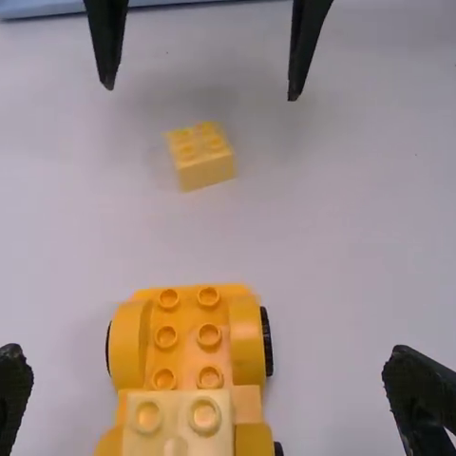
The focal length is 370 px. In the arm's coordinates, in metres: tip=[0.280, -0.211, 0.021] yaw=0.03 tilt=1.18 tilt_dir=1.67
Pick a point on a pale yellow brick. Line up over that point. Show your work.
Pale yellow brick: at (178, 422)
Going straight down, the gripper lands at: (216, 393)
Offset right in the image ≈ -0.011 m
Offset up in the image ≈ -0.007 m
Image right, in the arm's axes = (cos(yaw), sin(yaw)) = (cos(0.03), sin(0.03)) = (1.000, 0.030)
Image up, in the arm's axes = (-sin(yaw), cos(yaw)) = (-0.030, 1.000)
Move = offset right × image right + offset up × image up = -0.011 × (1.000, 0.030) + (-0.007) × (-0.030, 1.000) = (-0.011, -0.007) m
New position = tip + move = (0.280, -0.211) + (-0.011, -0.007) = (0.269, -0.218) m
Length of the move = √((-0.011)² + (-0.007)²) = 0.013 m
Lined up already (within 0.02 m)? 0.013 < 0.02, so yes
